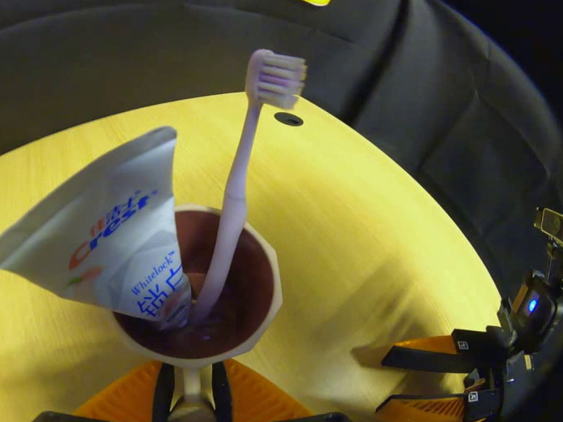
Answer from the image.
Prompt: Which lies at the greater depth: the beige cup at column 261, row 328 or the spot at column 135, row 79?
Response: The spot at column 135, row 79 is further away.

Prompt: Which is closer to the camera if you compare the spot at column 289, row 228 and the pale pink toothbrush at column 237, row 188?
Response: The nearer one is the pale pink toothbrush at column 237, row 188.

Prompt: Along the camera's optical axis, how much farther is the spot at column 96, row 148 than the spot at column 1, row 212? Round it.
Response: The spot at column 96, row 148 is 11cm farther back.

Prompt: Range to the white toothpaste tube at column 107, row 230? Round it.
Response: I'd estimate 5cm.

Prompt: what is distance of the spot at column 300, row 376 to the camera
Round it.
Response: It's about 17cm away.

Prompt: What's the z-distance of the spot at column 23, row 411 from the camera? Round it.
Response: The spot at column 23, row 411 sits about 6cm away.

